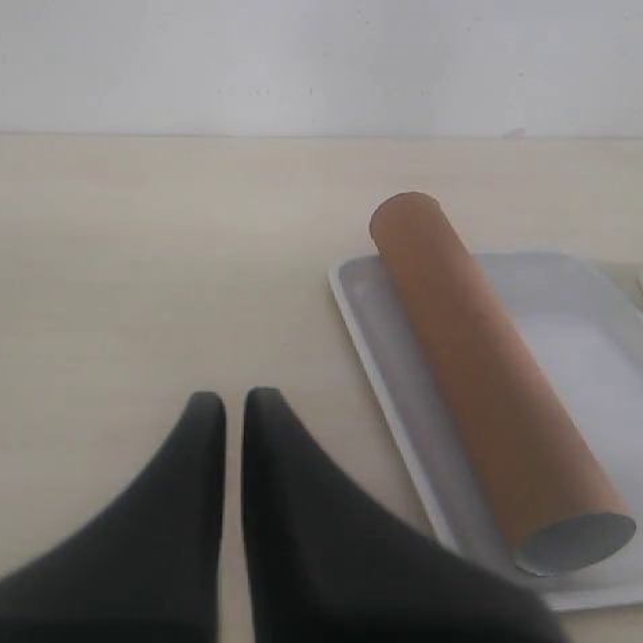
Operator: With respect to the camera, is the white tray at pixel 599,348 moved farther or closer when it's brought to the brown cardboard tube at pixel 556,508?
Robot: closer
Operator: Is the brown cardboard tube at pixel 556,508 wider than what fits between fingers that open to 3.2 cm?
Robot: Yes
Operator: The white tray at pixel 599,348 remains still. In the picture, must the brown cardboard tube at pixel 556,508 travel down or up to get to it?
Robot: up
